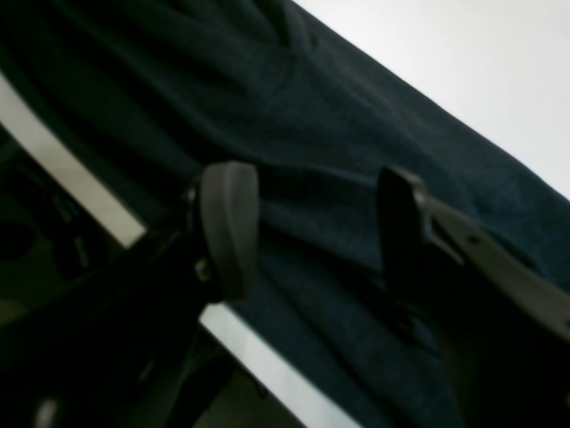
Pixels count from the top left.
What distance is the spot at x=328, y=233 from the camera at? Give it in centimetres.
Somewhere near 14.7 cm.
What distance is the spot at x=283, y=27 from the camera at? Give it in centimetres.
Somewhere near 17.3 cm.
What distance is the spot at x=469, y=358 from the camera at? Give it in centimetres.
Somewhere near 6.8 cm.
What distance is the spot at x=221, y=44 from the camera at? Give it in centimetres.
Somewhere near 16.6 cm.
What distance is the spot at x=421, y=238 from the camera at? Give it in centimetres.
Somewhere near 7.9 cm.
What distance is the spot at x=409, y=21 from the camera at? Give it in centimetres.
Somewhere near 20.6 cm.
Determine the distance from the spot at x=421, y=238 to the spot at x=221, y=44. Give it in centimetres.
14.1 cm
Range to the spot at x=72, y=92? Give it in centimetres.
It's 16.4 cm away.
